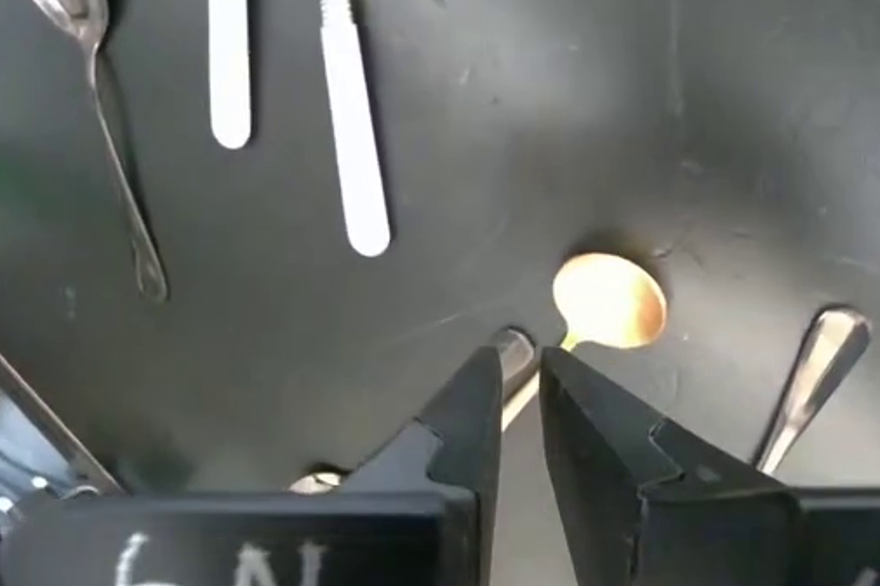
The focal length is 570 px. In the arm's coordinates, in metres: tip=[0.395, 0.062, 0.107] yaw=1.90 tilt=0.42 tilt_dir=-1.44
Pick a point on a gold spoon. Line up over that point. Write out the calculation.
Gold spoon: at (609, 298)
Spot straight below the gripper: (614, 267)
Offset right in the picture ≈ -0.001 m
Offset up in the picture ≈ -0.011 m
Picture right, in the arm's axes = (cos(yaw), sin(yaw)) = (cos(1.90), sin(1.90)) = (-0.323, 0.946)
Picture up, in the arm's axes = (-sin(yaw), cos(yaw)) = (-0.946, -0.323)
Move = offset right * picture right + offset up * picture up = -0.001 * (-0.323, 0.946) + (-0.011) * (-0.946, -0.323) = (0.011, 0.003) m
Target = tip + move = (0.395, 0.062) + (0.011, 0.003) = (0.406, 0.065) m
Length of the move = sqrt(0.011^2 + 0.003^2) = 0.011 m
Lined up before the move (within 0.02 m)? 0.011 < 0.02, so yes
